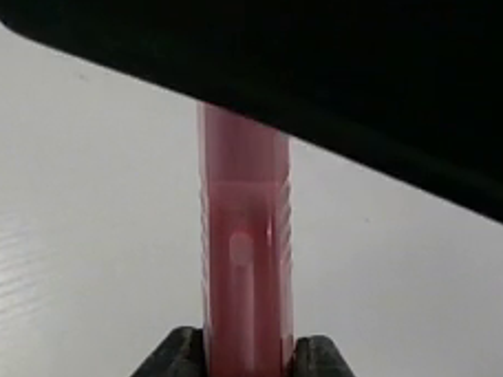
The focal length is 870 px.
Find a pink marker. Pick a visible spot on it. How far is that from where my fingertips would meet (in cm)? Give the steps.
Where the fingertips would meet: pixel (252, 349), depth ≈ 14.9 cm
Pink marker: pixel (243, 153), depth ≈ 11.7 cm
Ahead = object depth - fingertip depth = 11.7 - 14.9 = -3.2 cm
Right of the fingertips ≈ 0.0 cm
Down from the fingertips ≈ -3.0 cm
Total distance = √(ahead² + right² + down²) = √((-3.2)² + 0.0² + (-3.0)²) = 4.4 cm
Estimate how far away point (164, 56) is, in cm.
8.2
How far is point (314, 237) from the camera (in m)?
0.452
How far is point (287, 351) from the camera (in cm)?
12.7
